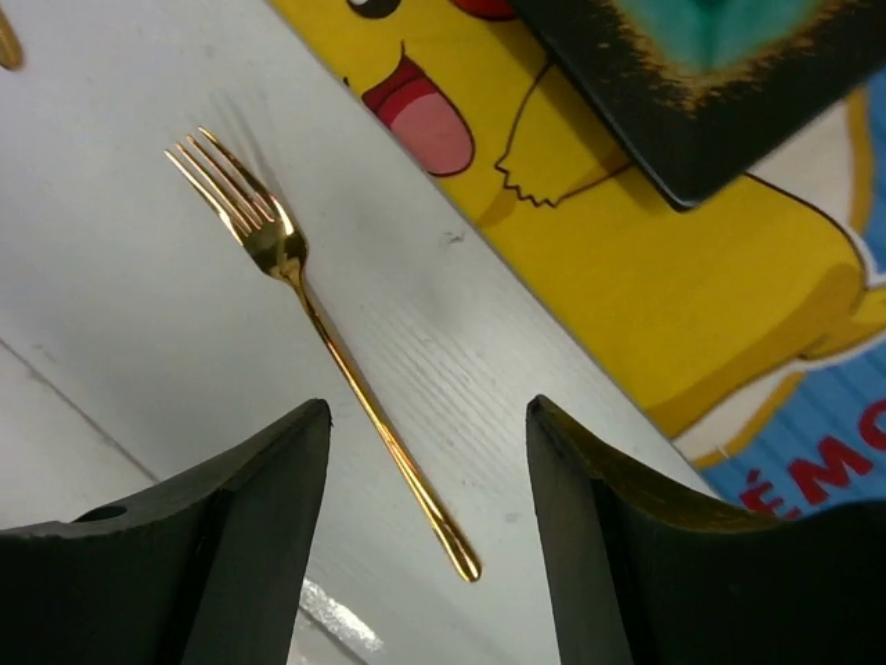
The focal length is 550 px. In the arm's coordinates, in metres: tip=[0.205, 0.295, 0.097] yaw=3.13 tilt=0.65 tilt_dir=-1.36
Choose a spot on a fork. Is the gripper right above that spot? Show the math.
Fork: at (355, 369)
Where the gripper would land: (462, 345)
Gap right in the picture ≈ -0.045 m
Gap up in the picture ≈ -0.012 m
Picture right, in the arm's axes = (cos(yaw), sin(yaw)) = (cos(3.13), sin(3.13)) = (-1.000, 0.012)
Picture up, in the arm's axes = (-sin(yaw), cos(yaw)) = (-0.012, -1.000)
Move = gap right × picture right + gap up × picture up = -0.045 × (-1.000, 0.012) + (-0.012) × (-0.012, -1.000) = (0.045, 0.011) m
Target = tip + move = (0.205, 0.295) + (0.045, 0.011) = (0.250, 0.306) m
Length of the move = √(0.045² + 0.011²) = 0.046 m
Lined up (within 0.02 m)? 0.046 ≥ 0.02, so no
